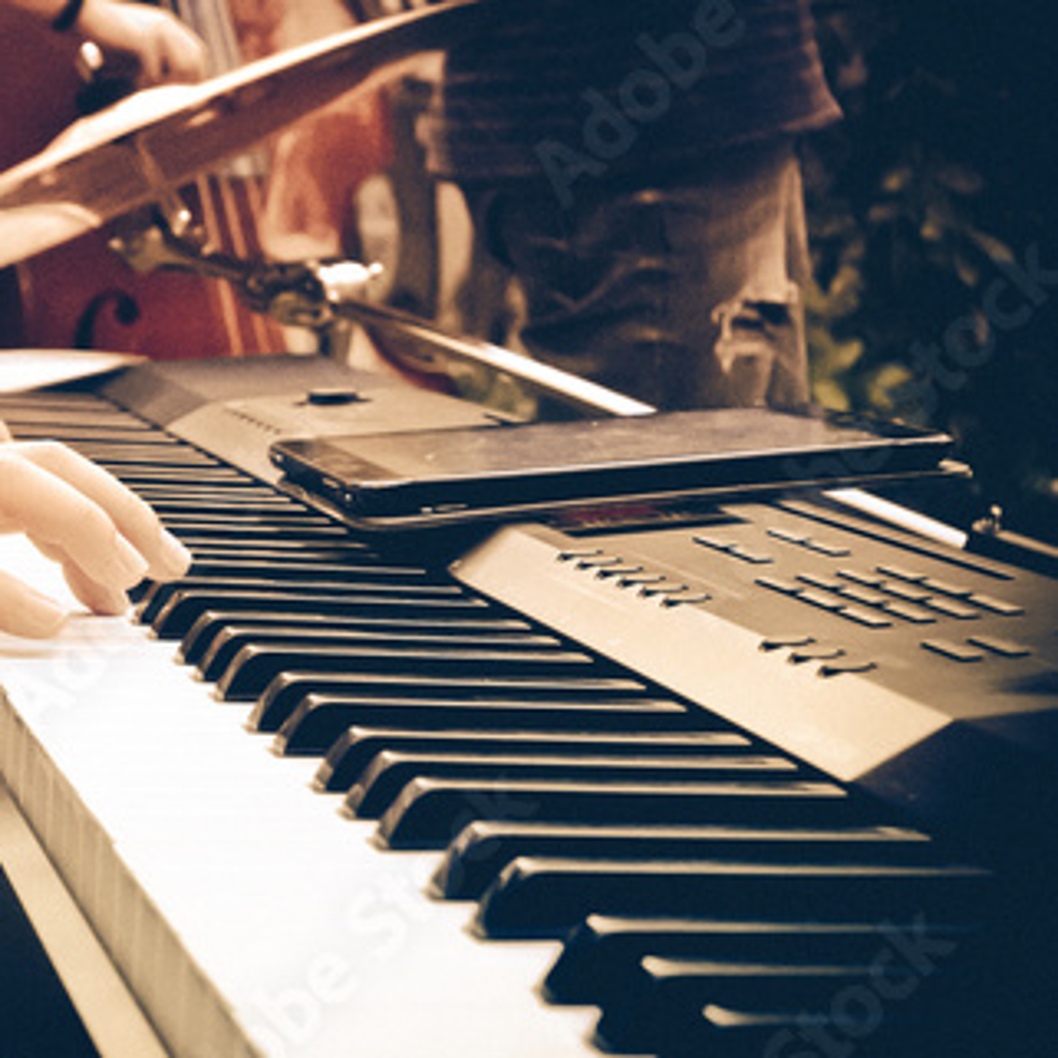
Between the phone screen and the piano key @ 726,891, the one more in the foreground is the piano key.
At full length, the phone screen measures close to 0.16 meters.
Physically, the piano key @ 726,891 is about 0.09 meters in length.
